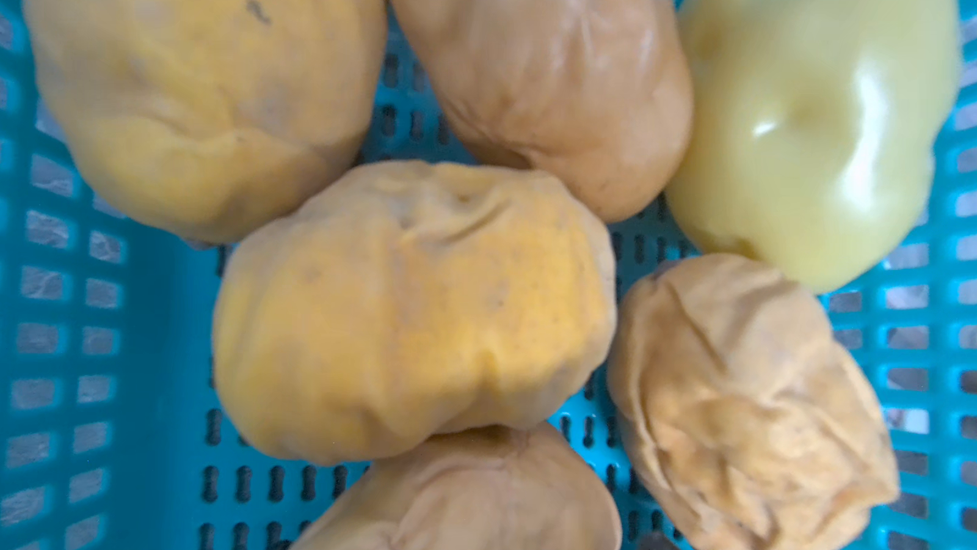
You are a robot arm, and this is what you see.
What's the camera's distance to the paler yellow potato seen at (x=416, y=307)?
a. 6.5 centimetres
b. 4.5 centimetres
a
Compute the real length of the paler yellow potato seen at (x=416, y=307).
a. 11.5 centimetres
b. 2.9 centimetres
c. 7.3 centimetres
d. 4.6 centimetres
c
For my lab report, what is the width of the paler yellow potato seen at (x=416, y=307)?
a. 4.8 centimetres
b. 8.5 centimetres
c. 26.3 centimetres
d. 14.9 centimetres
a
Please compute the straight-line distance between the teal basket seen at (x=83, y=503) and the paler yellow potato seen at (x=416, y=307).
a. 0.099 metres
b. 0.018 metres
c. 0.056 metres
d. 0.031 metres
a
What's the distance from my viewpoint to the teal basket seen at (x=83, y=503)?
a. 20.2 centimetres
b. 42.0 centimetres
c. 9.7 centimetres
c
